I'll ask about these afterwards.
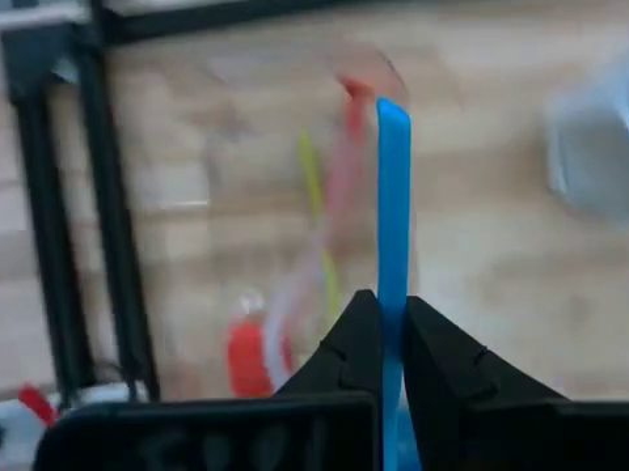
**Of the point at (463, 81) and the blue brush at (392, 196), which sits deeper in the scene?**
point at (463, 81)

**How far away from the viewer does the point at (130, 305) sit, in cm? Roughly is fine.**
36

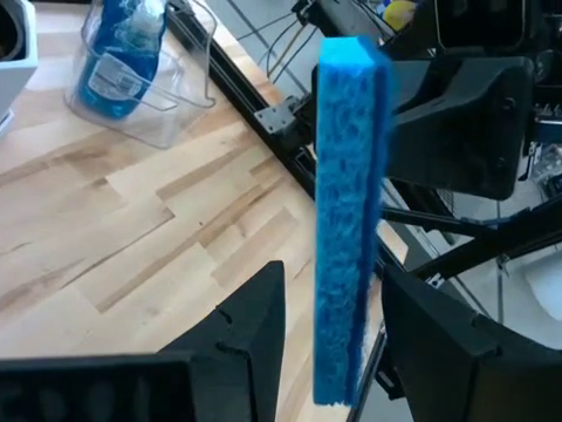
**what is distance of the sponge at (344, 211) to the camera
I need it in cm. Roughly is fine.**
10

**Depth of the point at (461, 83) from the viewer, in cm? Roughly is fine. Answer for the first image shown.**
34

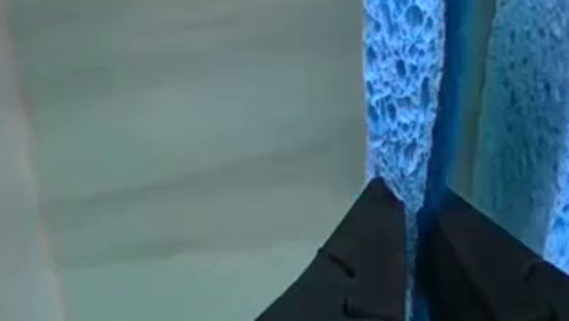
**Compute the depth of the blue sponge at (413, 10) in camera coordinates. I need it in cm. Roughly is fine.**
8

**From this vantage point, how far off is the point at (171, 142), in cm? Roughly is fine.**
19

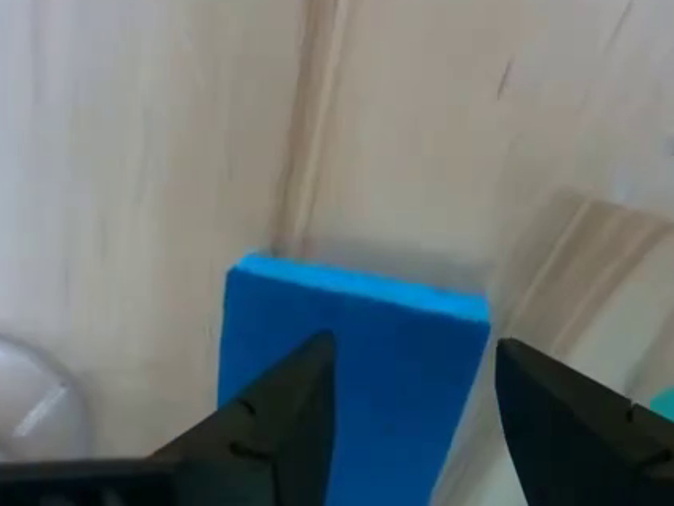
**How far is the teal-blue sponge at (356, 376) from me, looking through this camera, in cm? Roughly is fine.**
12

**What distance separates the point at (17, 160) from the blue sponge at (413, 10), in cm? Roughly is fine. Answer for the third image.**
15

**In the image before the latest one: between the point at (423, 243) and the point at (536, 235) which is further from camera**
point at (536, 235)

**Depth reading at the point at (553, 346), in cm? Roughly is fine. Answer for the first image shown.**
34

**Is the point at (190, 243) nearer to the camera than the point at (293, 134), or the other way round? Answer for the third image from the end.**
point at (190, 243)

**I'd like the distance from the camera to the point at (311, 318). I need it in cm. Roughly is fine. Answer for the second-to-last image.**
6

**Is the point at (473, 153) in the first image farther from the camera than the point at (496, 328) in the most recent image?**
yes

